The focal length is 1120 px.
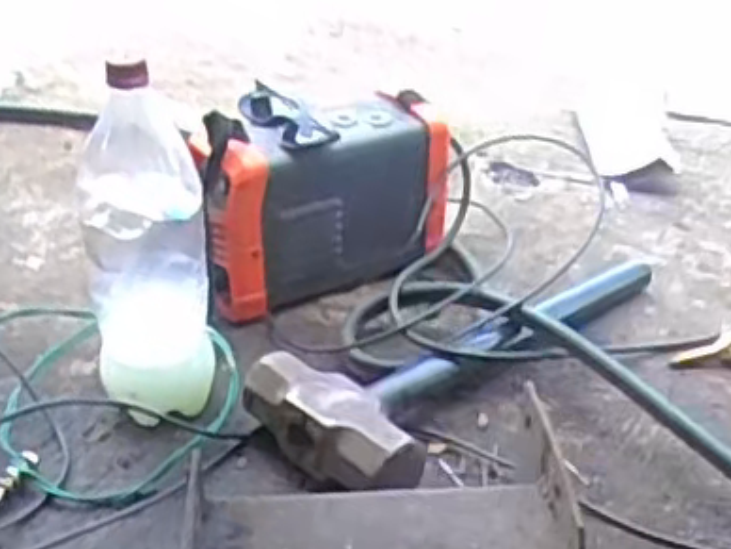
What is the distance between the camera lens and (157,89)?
1.504m

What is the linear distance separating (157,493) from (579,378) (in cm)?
37.1

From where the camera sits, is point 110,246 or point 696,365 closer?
point 110,246

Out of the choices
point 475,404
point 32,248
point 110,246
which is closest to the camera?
point 110,246

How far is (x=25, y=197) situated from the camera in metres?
1.257

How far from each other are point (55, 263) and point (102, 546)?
400 mm

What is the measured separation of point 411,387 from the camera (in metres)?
0.909

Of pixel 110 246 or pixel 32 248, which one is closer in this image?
pixel 110 246

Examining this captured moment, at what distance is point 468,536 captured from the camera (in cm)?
69.5

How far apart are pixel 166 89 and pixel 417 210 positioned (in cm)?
54.2

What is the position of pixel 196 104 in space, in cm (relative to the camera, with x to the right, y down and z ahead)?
(-21.1, -21.3, 147.2)

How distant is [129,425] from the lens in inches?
36.26

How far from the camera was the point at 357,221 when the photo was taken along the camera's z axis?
107.0cm

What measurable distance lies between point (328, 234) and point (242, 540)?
16.50 inches

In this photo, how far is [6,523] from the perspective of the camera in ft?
2.747

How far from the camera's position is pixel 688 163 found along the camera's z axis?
1487 millimetres

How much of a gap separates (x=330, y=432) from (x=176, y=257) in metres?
0.206

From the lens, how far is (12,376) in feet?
3.174

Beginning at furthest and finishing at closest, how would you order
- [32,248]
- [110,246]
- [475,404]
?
[32,248]
[475,404]
[110,246]

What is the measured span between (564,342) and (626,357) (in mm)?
78

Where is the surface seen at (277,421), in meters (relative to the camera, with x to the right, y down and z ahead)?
(-0.067, 0.117, 0.877)

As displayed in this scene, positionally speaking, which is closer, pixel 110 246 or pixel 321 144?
pixel 110 246

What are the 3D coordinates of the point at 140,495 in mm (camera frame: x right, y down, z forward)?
(-171, 170, 860)
